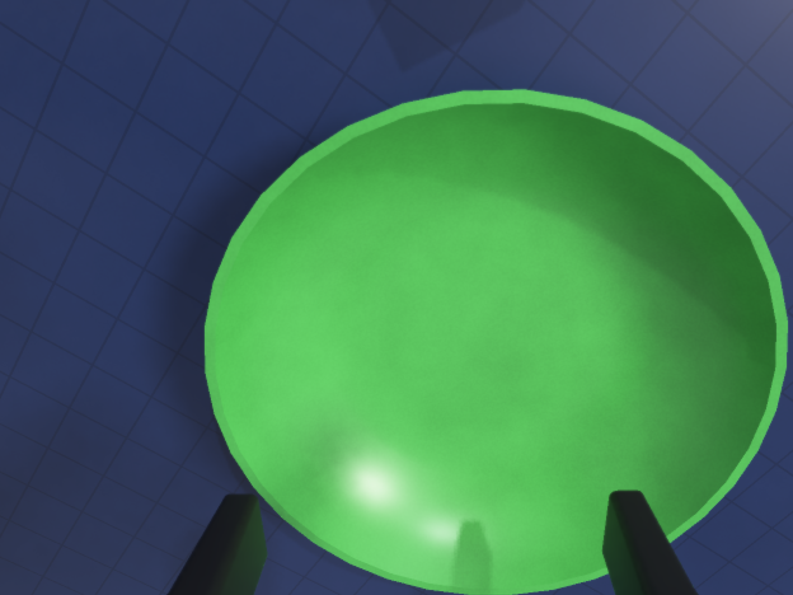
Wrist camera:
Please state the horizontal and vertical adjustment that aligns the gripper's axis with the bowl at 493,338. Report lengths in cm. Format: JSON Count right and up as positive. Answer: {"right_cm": 2, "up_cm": 0}
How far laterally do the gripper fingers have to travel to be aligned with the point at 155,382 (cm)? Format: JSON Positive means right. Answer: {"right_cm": -10}
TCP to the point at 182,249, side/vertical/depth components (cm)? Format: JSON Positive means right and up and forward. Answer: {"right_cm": -8, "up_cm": 3, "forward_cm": 9}
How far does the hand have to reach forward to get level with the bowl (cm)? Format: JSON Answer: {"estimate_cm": 9}
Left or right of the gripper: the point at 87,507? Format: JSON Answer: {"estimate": "left"}
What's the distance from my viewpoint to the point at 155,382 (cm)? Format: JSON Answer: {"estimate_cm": 22}
